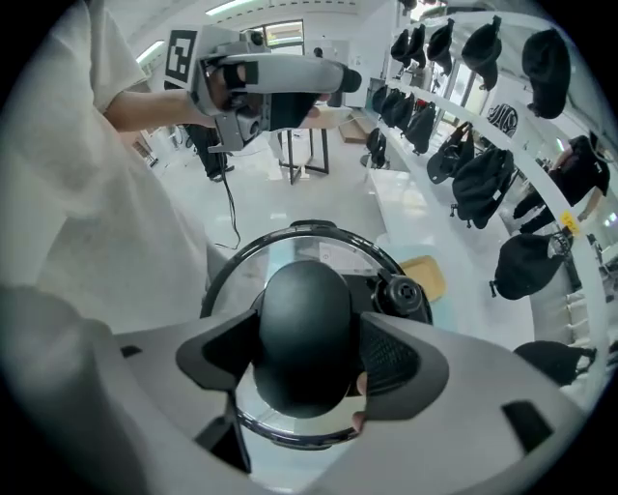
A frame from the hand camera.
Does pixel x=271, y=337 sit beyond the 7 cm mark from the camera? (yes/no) Yes
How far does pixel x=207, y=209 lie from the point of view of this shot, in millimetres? I'd say 1523 mm.
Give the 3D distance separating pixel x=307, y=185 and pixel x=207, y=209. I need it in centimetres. I get 122.7 cm.
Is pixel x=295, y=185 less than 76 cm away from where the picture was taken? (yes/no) No
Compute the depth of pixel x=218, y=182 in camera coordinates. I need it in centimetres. I'd estimate 176.6 cm.
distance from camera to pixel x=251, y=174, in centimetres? The depth is 176.5 cm.
